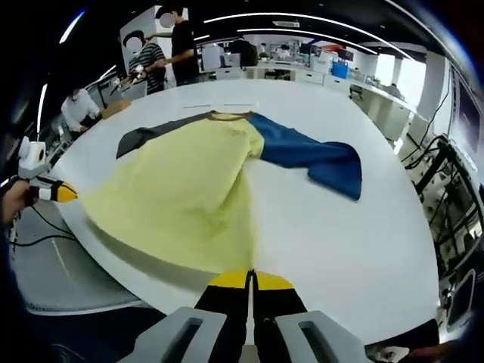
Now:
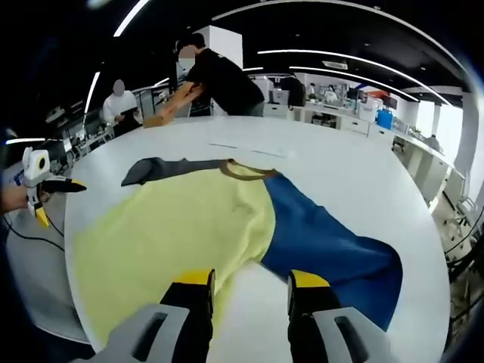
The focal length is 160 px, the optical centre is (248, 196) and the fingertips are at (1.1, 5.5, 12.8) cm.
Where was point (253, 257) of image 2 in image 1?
[253, 155]
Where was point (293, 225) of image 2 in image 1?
[276, 138]
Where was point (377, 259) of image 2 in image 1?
[340, 150]
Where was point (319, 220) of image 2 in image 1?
[292, 135]
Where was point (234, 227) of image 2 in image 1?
[234, 145]
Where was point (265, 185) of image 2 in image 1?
[247, 121]
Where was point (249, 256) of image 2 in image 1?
[249, 155]
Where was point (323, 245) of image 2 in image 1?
[299, 146]
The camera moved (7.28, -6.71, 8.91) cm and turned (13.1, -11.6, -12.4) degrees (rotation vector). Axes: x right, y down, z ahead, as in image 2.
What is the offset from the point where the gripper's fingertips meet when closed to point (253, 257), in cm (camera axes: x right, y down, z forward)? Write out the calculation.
Match in image 1: (253, 155)
Lens distortion: small
Corrected for the turn = (253, 155) rotated by (-13.1, 11.6, 12.4) degrees = (290, 197)
Shift in y = 197 - 257 = -60 px
Pixels from centre = 197 - 196 = 1 px
Depth = (focal length * move down - pixels from centre * move ahead) / shift = (160 * (-6.71) - 1 * 8.91) / (-60) = (-1073.6 - 8.91) / (-60) = -1082.51 / (-60) = 18.0 cm
Right of the camera ≈ 0.6 cm
Down from the camera ≈ 7.3 cm
Offset = (right, down, depth) - fingertips = (0.6, 7.3, 18.0) - (1.1, 5.5, 12.8) = (-0.5, 1.8, 5.2) cm
Between the fingers? no
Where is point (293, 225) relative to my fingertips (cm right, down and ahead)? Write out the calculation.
Match in image 1: (276, 138)
Lens distortion: too large to triangulate
Depth by eye ≈ 21.7 cm
Right of the camera ≈ 6.4 cm
Down from the camera ≈ 4.2 cm
Offset = (right, down, depth) - fingertips = (6.4, 4.2, 21.7) - (1.1, 5.5, 12.8) = (5.3, -1.3, 8.9) cm
Between the fingers? no
